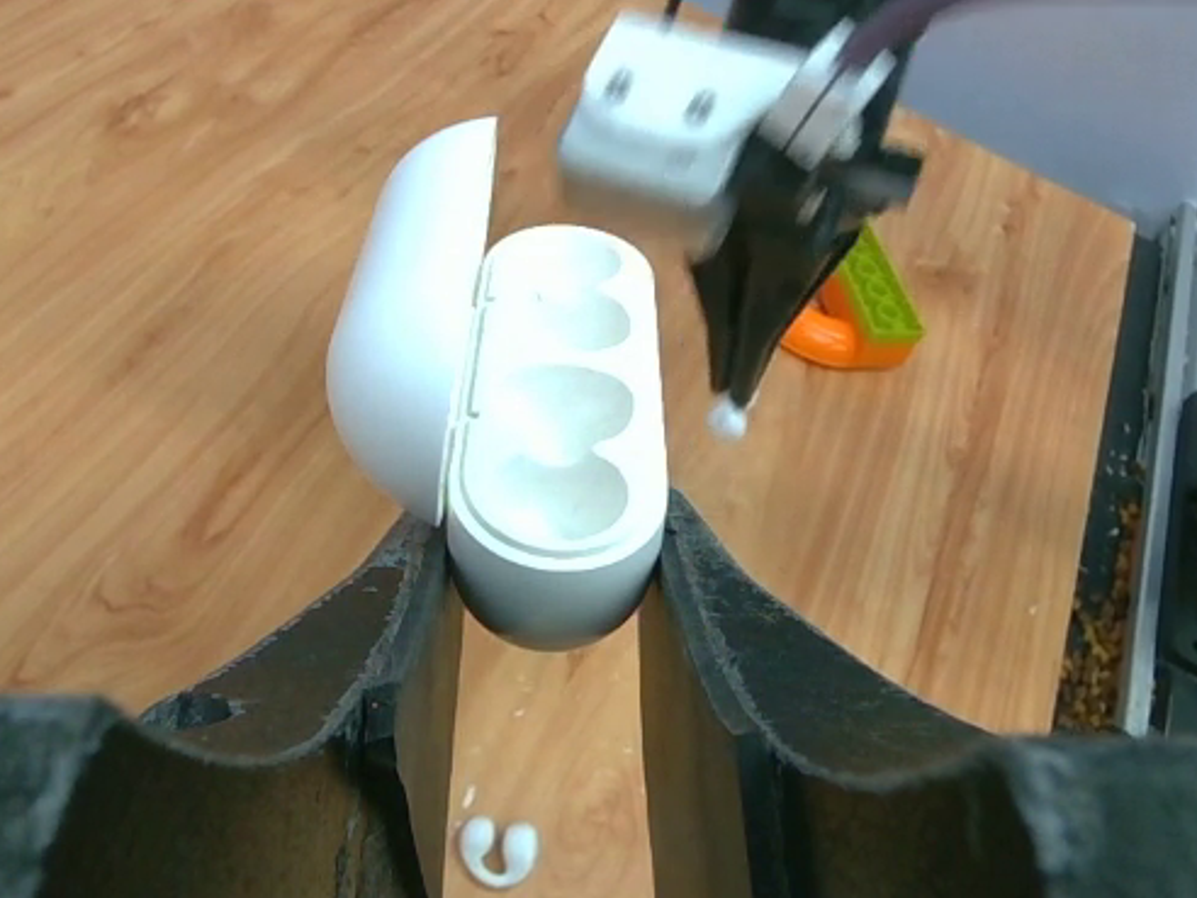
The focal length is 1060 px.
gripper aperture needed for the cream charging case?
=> 51 millimetres.
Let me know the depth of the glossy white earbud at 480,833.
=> 380 millimetres.
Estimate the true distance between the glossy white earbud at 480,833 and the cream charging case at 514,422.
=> 307 millimetres.
